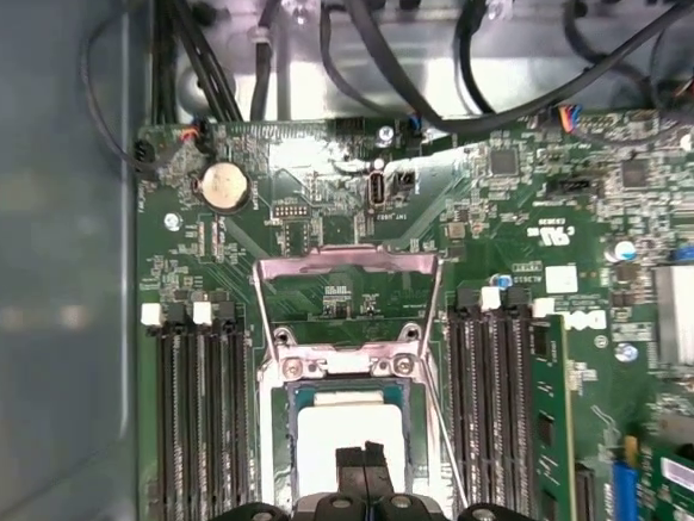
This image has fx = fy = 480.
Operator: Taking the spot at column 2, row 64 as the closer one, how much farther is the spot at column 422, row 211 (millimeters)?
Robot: 82mm
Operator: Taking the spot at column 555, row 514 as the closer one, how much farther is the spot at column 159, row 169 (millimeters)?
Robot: 29mm
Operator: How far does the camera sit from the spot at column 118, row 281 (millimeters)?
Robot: 192mm
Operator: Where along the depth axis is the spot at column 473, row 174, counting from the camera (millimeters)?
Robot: 211mm
